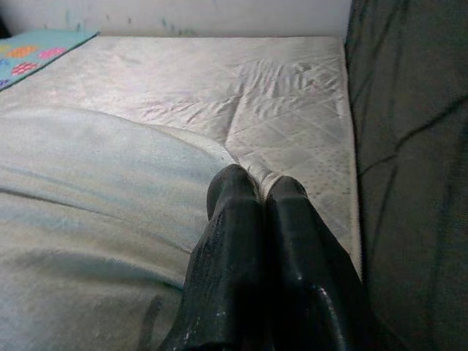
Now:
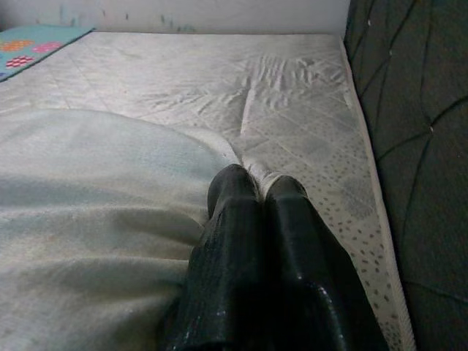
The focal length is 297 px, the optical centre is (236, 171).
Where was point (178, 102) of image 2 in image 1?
[169, 111]
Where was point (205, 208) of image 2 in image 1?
moved
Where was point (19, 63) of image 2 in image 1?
[24, 69]
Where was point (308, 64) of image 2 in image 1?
[304, 70]
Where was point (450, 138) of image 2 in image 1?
[408, 169]
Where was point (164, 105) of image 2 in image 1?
[154, 114]
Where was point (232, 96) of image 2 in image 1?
[223, 104]
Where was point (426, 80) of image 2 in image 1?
[396, 102]
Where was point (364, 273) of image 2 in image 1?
hidden
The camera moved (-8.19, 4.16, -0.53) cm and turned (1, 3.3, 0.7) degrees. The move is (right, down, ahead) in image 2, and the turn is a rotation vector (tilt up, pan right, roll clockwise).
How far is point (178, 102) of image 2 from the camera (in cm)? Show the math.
In image 1: (169, 111)
Lens distortion: small
With the camera's turn undone = (169, 111) rotated by (-1, -3.3, -0.7) degrees = (150, 116)
Parallax in x = 150 - 178 = -28 px
Pixels from centre = 150 - 236 = -86 px
Depth = (focal length * move right - pixels from centre * move ahead) / parallax = (297 * (-8.19) - (-86) * (-0.53)) / (-28) = (-2432.43 - 45.58) / (-28) = -2478.01 / (-28) = 88.5 cm
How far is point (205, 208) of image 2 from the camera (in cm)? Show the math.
In image 1: it moved, so can't triangulate
Estimated depth: about 9.6 cm
